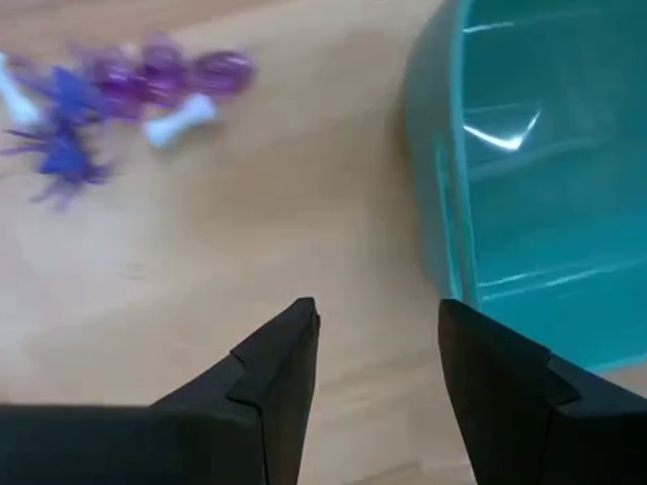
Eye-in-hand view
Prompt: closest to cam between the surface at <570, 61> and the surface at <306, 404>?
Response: surface at <306, 404>

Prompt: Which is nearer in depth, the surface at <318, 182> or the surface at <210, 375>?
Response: surface at <210, 375>

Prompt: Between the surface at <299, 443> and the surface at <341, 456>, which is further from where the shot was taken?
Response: surface at <341, 456>

